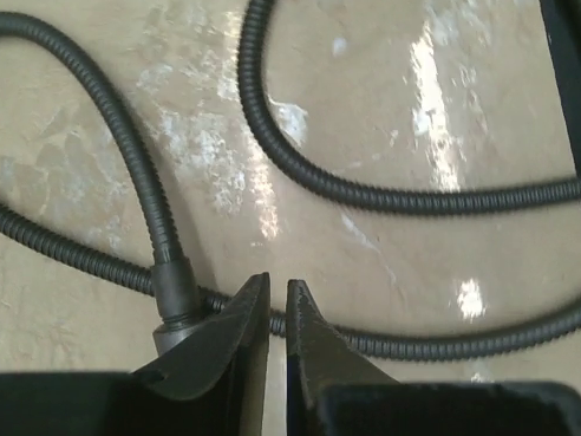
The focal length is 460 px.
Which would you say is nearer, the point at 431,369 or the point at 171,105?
the point at 431,369

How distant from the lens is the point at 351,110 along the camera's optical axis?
0.813 feet

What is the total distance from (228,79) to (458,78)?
125 mm

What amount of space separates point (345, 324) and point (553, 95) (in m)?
0.163

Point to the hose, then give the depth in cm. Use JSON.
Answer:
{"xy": [252, 58], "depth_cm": 24.7}

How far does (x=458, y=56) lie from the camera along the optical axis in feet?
0.790

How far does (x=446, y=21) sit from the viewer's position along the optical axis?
242 millimetres

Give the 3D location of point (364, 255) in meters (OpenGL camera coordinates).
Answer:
(0.040, -0.020, -0.246)

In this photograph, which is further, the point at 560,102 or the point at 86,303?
the point at 86,303

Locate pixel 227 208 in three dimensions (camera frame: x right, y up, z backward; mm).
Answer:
(-35, 5, -256)

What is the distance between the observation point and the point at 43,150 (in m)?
0.272

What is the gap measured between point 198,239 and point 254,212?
35 millimetres

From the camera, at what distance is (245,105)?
24.7 centimetres

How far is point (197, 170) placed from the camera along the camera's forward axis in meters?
0.259

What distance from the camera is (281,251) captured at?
252 millimetres

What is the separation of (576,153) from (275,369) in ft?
0.643

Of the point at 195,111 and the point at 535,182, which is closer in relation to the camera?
the point at 535,182

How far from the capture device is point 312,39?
251mm
